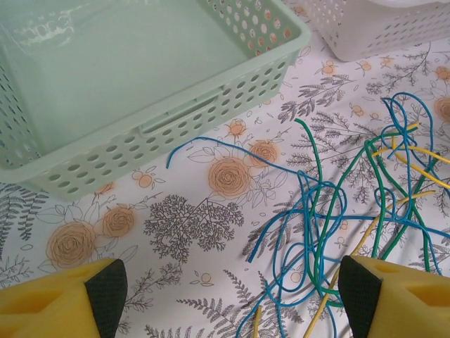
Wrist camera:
Question: Should the camera swing left or right to bring the teal basket located at x=110, y=82 toward the centre of the view? Answer in JSON.
Answer: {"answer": "left"}

Question: If a curtain were drawn across the photo starting from the left edge, would the teal basket located at x=110, y=82 be hidden before the centre is? Answer in JSON.
Answer: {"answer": "yes"}

